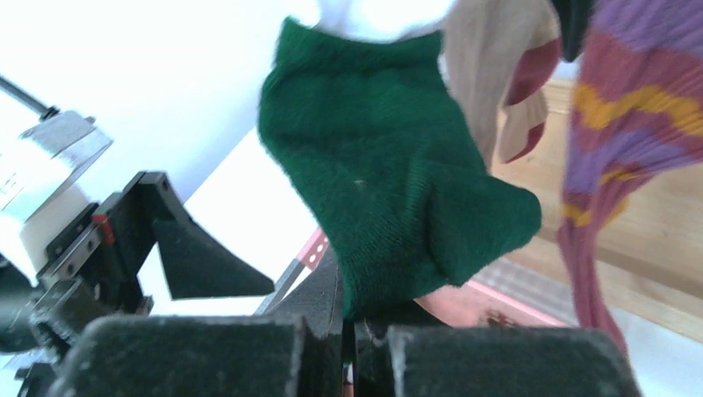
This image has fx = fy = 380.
Operator: Of the dark green fabric sock at <373, 193> and the spot at <167, 189>, which sits deeper in the scene?
Robot: The spot at <167, 189>.
Operator: How much distance lies between the spot at <274, 21> and the dark green fabric sock at <373, 193>, point to point, in millimetres?
Robot: About 817 millimetres.
Operator: How much larger is the depth of the spot at <35, 67> than that of the spot at <22, 298>, in millimetres?
Robot: About 361 millimetres.
Operator: The spot at <551, 262> — depth, in millimetres?
Robot: About 367 millimetres.
Operator: Is the spot at <169, 46> nearer the camera than the spot at <274, 21>, or is it the reverse?
Robot: The spot at <169, 46>.
Operator: Looking at this photo, what's the depth of the spot at <462, 243>, in millimetres?
Robot: About 102 millimetres.
Operator: Checking: how far is the spot at <35, 67> from the spot at <167, 189>, in millimetres?
Robot: About 482 millimetres.
